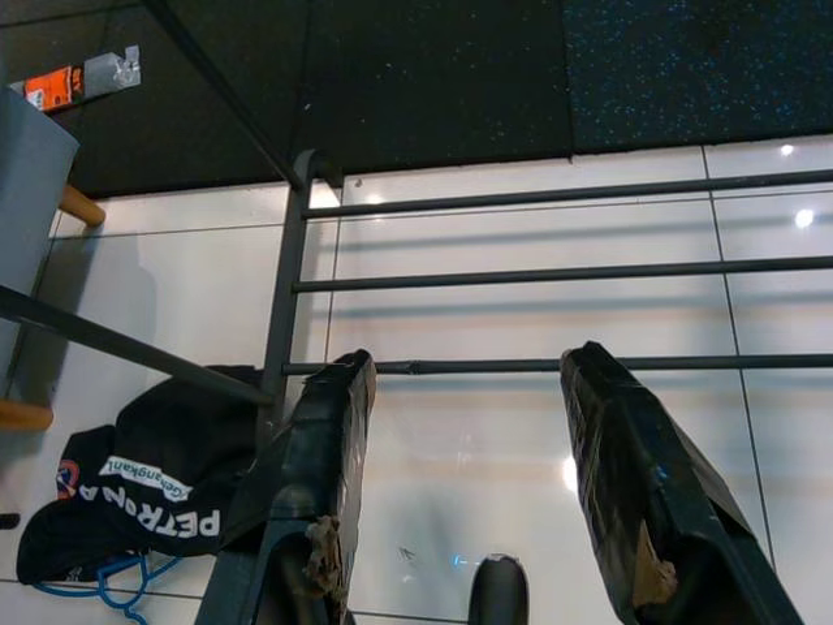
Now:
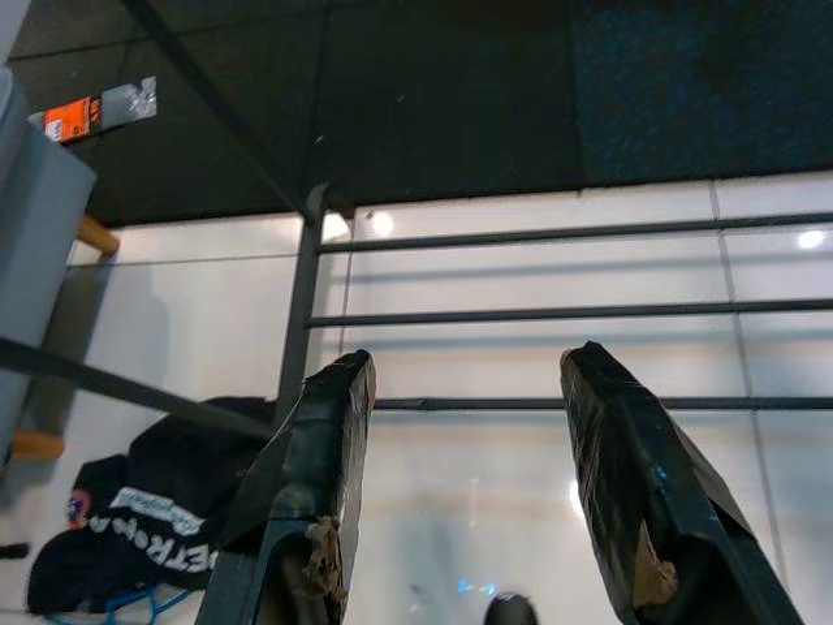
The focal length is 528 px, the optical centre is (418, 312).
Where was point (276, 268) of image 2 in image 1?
[264, 236]
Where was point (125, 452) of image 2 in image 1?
[113, 422]
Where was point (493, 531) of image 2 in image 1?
[484, 494]
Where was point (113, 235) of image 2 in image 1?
[98, 206]
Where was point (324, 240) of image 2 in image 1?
[312, 206]
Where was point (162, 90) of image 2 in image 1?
[145, 59]
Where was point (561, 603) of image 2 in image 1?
[551, 562]
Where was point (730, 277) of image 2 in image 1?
[719, 238]
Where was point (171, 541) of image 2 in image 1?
[160, 509]
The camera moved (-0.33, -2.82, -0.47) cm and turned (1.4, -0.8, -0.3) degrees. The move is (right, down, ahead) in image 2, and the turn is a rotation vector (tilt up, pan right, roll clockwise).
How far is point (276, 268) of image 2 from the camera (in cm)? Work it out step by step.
Same point in image 1: (264, 236)
Lens distortion: small
Corrected for the turn = (264, 236) rotated by (-1.4, 0.8, 0.3) degrees = (273, 249)
Shift in y = 249 - 268 = -19 px
Pixels from centre = 249 - 312 = -63 px
Depth = (focal length * move down - pixels from centre * move ahead) / shift = (528 * (-2.82) - (-63) * (-0.47)) / (-19) = (-1488.96 - 29.61) / (-19) = -1518.57 / (-19) = 79.9 cm
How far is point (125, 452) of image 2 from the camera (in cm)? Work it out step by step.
Same point in image 1: (113, 422)
Lens distortion: small
Corrected for the turn = (113, 422) rotated by (-1.4, 0.8, 0.3) degrees = (121, 433)
Shift in y = 433 - 452 = -19 px
Pixels from centre = 433 - 312 = 121 px
Depth = (focal length * move down - pixels from centre * move ahead) / shift = (528 * (-2.82) - 121 * (-0.47)) / (-19) = (-1488.96 - (-56.87)) / (-19) = -1432.09 / (-19) = 75.4 cm
